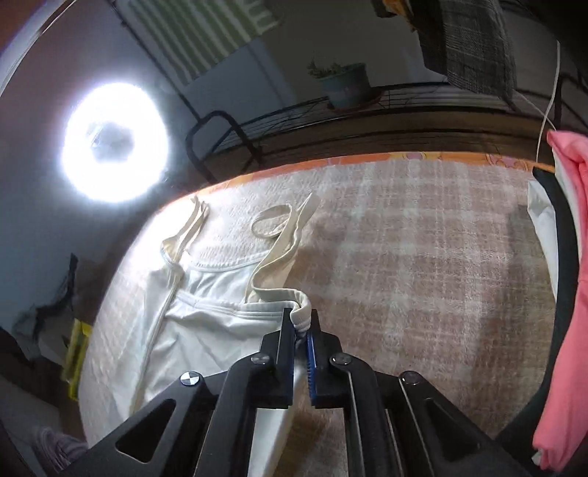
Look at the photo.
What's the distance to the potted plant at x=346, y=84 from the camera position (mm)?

Looks like 476 mm.

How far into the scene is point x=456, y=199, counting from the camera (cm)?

About 14.6 cm.

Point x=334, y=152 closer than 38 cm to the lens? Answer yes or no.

no

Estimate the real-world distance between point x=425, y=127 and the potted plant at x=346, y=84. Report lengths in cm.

Looks like 43.8 cm.

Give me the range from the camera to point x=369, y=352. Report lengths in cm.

The camera is 12.0 cm from point x=369, y=352.

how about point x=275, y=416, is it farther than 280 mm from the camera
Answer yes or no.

no

